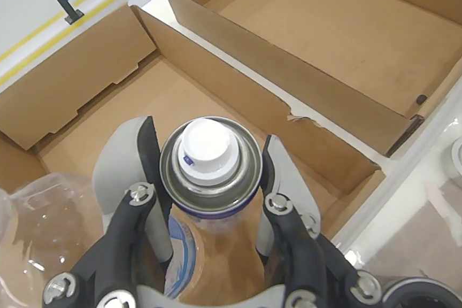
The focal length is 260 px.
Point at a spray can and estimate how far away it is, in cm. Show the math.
Pixel: (209, 187)
Edges: (208, 116), (213, 219)
Span in the image = sqrt((213 - 208)^2 + (219 - 116)^2) = 103 px
Physical span ≈ 4.2 cm
Distance from the camera = focal length * physical span / span in the image = 260 * 4.2 / 103 = 10.6 cm
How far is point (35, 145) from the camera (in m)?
0.310
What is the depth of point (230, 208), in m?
0.104
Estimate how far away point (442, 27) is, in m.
0.278
